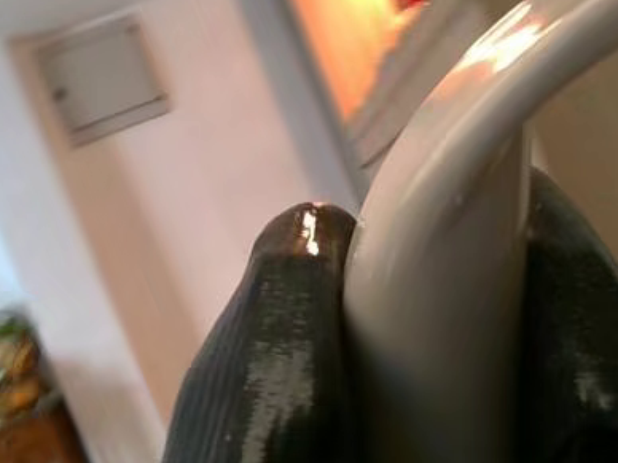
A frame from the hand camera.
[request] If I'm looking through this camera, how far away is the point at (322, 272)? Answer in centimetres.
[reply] approx. 7 centimetres
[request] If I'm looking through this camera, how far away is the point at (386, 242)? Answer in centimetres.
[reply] approx. 6 centimetres
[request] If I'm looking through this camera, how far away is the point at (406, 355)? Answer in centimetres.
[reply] approx. 7 centimetres
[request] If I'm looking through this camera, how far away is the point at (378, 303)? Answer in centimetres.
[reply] approx. 7 centimetres
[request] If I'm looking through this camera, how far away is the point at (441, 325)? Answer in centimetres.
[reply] approx. 6 centimetres
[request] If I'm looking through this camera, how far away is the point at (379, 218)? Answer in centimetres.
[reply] approx. 6 centimetres
